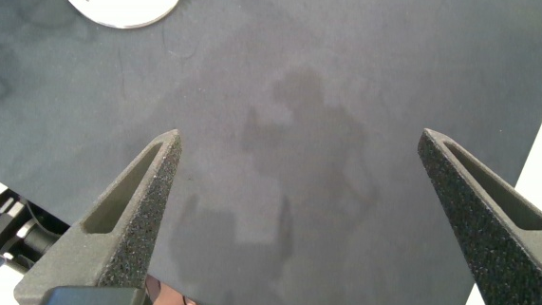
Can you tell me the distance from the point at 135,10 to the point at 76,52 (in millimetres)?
80

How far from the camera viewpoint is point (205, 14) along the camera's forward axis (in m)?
0.370

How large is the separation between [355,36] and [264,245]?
28.6cm

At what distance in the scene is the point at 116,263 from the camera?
73mm

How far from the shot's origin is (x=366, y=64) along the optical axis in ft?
1.304

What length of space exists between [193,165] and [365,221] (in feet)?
0.700

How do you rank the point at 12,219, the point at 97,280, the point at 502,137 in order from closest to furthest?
the point at 97,280
the point at 502,137
the point at 12,219

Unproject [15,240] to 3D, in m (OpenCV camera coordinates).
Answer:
(-0.664, 0.230, 0.796)

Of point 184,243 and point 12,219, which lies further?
point 12,219

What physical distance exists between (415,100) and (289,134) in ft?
0.584

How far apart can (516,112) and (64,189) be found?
579mm

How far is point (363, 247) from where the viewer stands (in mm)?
364

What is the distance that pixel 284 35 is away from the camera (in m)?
0.384

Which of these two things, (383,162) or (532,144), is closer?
(383,162)

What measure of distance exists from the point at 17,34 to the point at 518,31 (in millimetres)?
650

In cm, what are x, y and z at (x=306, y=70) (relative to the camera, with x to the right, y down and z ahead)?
(4.3, -10.1, 38.2)

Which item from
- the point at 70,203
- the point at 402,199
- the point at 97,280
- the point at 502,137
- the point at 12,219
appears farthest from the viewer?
the point at 12,219

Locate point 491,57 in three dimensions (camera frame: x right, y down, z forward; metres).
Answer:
(0.313, -0.135, 0.434)

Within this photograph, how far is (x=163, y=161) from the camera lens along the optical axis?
107 millimetres

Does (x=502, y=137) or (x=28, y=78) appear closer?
(x=28, y=78)

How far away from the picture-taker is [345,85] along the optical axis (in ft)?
1.275

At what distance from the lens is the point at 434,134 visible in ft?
0.396

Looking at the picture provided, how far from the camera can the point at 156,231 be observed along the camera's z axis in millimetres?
100
